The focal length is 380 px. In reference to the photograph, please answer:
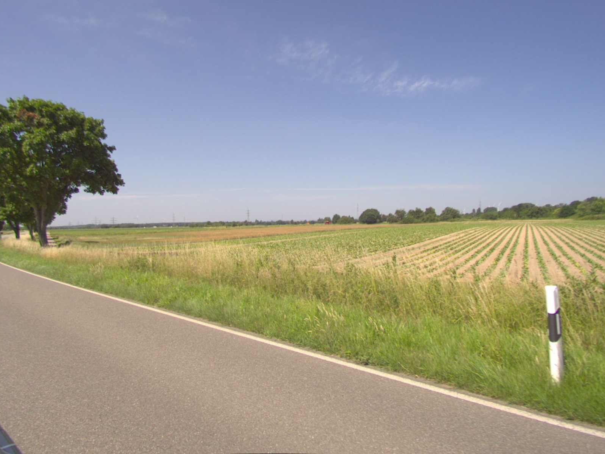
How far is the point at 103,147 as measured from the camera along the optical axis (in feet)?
86.9

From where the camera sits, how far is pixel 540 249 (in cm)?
3139

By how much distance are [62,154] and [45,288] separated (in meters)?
22.8

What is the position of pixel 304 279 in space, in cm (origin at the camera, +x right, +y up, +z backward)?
(2, -106, -791)

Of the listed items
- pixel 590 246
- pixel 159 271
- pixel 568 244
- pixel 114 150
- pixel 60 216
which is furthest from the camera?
pixel 568 244

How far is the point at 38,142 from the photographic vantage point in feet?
71.6

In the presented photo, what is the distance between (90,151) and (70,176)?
84.0 inches

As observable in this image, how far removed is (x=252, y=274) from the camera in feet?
27.6

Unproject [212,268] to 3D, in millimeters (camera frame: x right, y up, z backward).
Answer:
(-2262, -1003, -9276)

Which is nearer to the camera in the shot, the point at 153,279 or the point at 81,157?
the point at 153,279

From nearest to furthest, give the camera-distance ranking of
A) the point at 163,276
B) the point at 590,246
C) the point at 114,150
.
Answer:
the point at 163,276
the point at 114,150
the point at 590,246

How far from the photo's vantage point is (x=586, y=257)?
2536cm

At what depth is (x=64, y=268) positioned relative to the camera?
13517 millimetres

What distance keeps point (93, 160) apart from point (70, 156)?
150 centimetres

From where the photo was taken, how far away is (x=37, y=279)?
1195 cm

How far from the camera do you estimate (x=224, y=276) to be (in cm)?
903

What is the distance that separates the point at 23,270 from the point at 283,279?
12.9m

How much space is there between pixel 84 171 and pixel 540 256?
30.6 meters

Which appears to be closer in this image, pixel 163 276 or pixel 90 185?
pixel 163 276

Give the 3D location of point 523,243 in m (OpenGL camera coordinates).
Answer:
(22.53, -1.62, -40.39)

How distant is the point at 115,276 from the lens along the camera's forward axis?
10465 millimetres

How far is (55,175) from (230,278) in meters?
23.0

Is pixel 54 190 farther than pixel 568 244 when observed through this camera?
No
